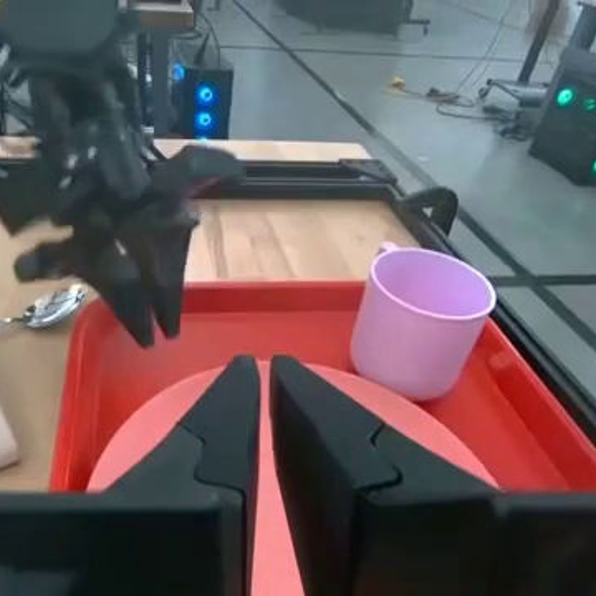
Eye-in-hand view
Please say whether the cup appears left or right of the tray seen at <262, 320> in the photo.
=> Right
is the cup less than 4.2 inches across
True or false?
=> True
